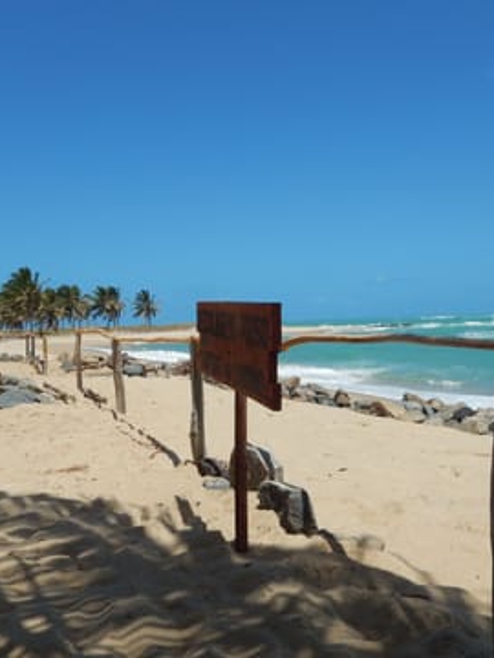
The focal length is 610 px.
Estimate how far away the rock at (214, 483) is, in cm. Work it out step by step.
Edge pixels: (201, 482), (230, 484)
True span ≈ 21.6 cm
Span in the image = √((230 − 201)² + (484 − 482)²) = 29 px
Depth = focal length × true span ÷ span in the image = 610 × 21.6 ÷ 29 = 454.3 cm
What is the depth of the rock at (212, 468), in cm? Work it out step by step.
Edge pixels: (195, 464), (229, 469)
True span ≈ 27.8 cm
Span in the image = √((229 − 195)² + (469 − 464)²) = 34 px
Depth = focal length × true span ÷ span in the image = 610 × 27.8 ÷ 34 = 498.8 cm
